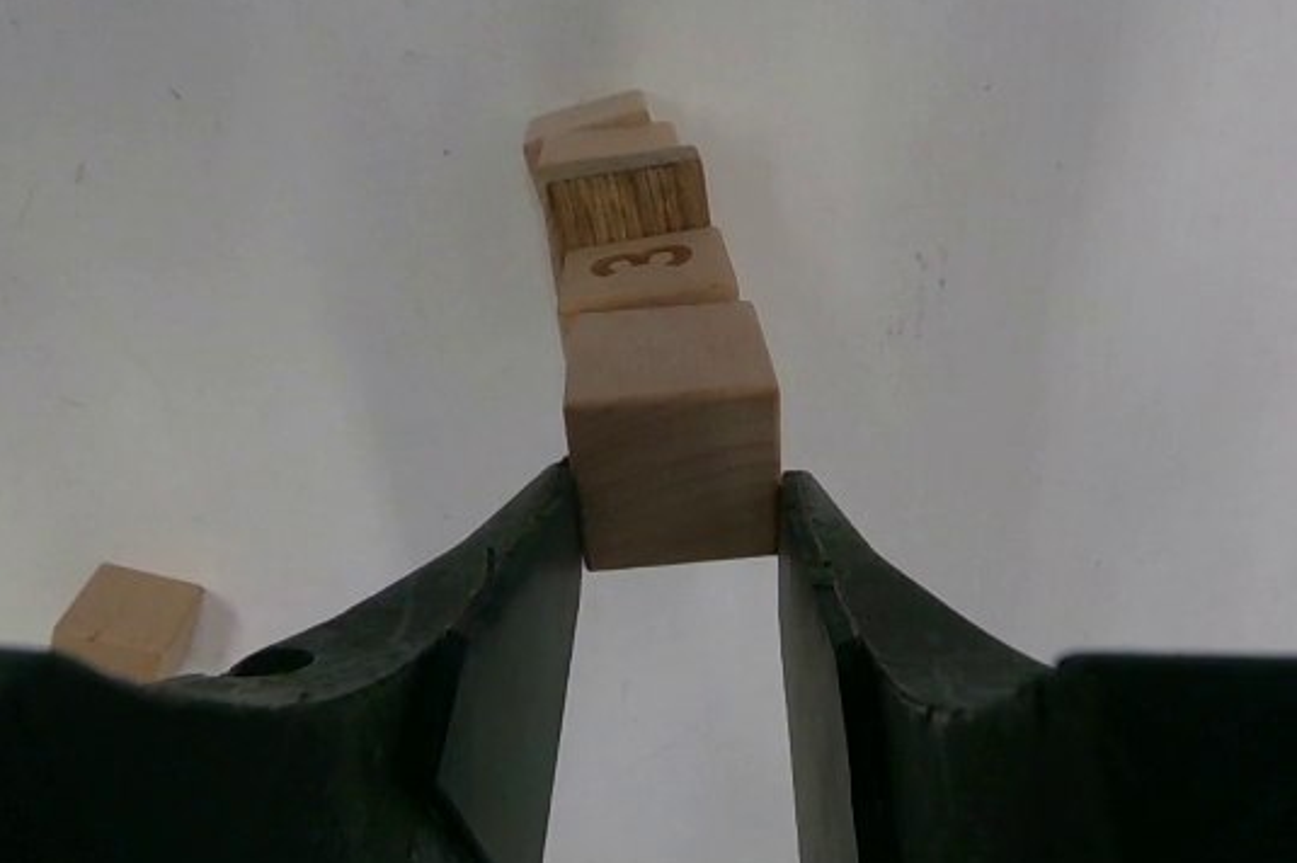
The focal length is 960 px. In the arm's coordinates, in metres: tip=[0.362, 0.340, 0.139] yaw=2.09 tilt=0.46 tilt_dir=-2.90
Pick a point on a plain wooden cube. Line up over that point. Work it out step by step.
Plain wooden cube: at (675, 427)
Going straight down, the gripper lands at: (681, 487)
Error right in the image ≈ -0.001 m
Error up in the image ≈ 0.014 m
Image right, in the arm's axes = (cos(yaw), sin(yaw)) = (cos(2.09), sin(2.09)) = (-0.496, 0.868)
Image up, in the arm's axes = (-sin(yaw), cos(yaw)) = (-0.868, -0.496)
Move = error right * image right + error up * image up = -0.001 * (-0.496, 0.868) + 0.014 * (-0.868, -0.496) = (-0.012, -0.008) m
New position = tip + move = (0.362, 0.340) + (-0.012, -0.008) = (0.350, 0.332) m
Distance to move = sqrt((-0.012)^2 + (-0.008)^2) = 0.014 m
Lined up before the move (within 0.02 m)? 0.014 < 0.02, so yes
